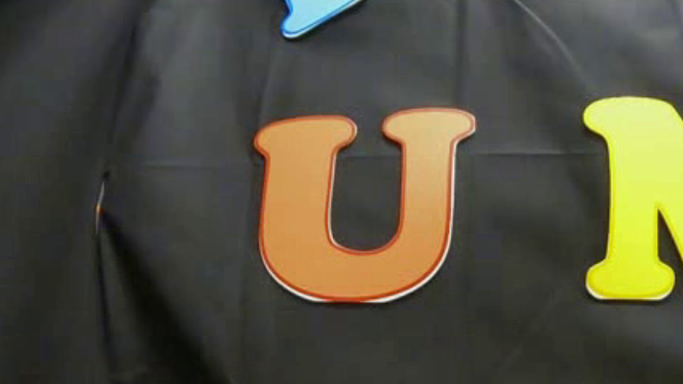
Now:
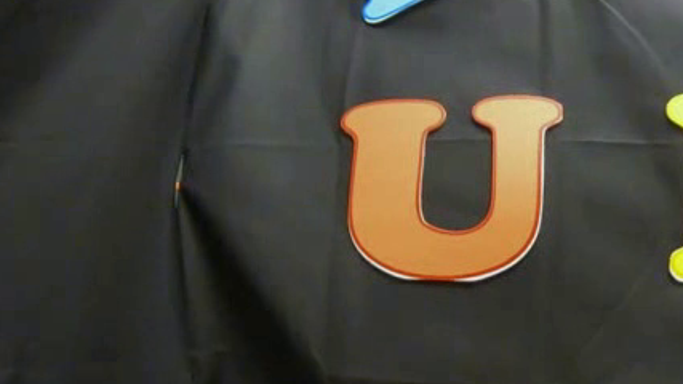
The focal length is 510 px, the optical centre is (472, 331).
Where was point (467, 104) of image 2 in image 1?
[379, 119]
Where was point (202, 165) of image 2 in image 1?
[120, 188]
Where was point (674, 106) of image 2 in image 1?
[591, 113]
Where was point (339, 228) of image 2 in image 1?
[252, 249]
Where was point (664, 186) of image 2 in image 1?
[581, 198]
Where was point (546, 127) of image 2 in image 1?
[458, 139]
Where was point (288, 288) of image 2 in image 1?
[203, 311]
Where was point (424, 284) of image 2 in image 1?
[334, 306]
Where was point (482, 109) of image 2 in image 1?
[393, 123]
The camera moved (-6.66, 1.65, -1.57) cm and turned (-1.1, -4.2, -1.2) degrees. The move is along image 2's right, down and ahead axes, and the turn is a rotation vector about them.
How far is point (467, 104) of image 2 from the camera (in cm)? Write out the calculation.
In image 1: (379, 119)
Lens distortion: too large to triangulate
Depth: about 64.4 cm
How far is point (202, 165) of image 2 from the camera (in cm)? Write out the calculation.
In image 1: (120, 188)
Lens distortion: too large to triangulate
Depth: about 64.9 cm
